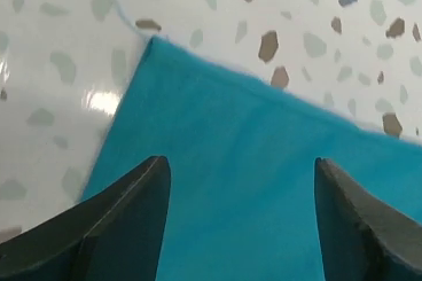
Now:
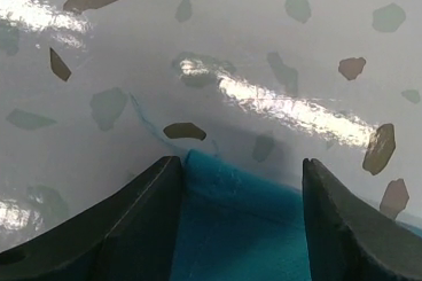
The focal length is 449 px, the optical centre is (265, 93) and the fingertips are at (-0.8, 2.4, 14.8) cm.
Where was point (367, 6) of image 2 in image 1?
out of view
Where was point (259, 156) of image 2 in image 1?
[194, 44]
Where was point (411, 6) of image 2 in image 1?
out of view
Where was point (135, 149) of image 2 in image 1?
[118, 34]
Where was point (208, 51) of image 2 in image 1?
out of view
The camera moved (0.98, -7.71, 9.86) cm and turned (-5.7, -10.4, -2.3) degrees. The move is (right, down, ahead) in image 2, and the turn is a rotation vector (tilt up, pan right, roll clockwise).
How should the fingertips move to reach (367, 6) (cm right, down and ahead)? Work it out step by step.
Match in image 1: out of view, so can't triangulate
Estimated depth ≈ 16.5 cm
Right of the camera = (x - centre x) × depth / focal length = (367 - 265) × 16.5 / 449 = 3.7 cm
Down from the camera = (y - centre y) × depth / focal length = (6 - 93) × 16.5 / 449 = -3.2 cm
Offset = (right, down, depth) - fingertips = (3.7, -3.2, 16.5) - (-0.8, 2.4, 14.8) = (4.5, -5.6, 1.7) cm
Is that point where the fingertips would close? no
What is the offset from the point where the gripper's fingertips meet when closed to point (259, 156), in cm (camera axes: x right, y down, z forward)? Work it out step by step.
Match in image 1: (194, 44)
Lens distortion: small
Without the rotation = (194, 44) rotated by (5.7, 10.4, 2.3) degrees = (279, -2)
Disparity in y = -2 - 156 = -158 px
Pixels from centre = -2 - 93 = -95 px
Depth = (focal length × move down - pixels from centre × move ahead) / disparity = (449 × (-7.71) - (-95) × 9.86) / (-158) = (-3461.79 - (-936.7)) / (-158) = -2525.09 / (-158) = 16.0 cm
Right of the camera = (x - centre x) × depth / focal length = (259 - 265) × 16.0 / 449 = -0.2 cm
Down from the camera = (y - centre y) × depth / focal length = (156 - 93) × 16.0 / 449 = 2.2 cm
Offset = (right, down, depth) - fingertips = (-0.2, 2.2, 16.0) - (-0.8, 2.4, 14.8) = (0.6, -0.2, 1.2) cm
Is that point where the fingertips would close? maybe
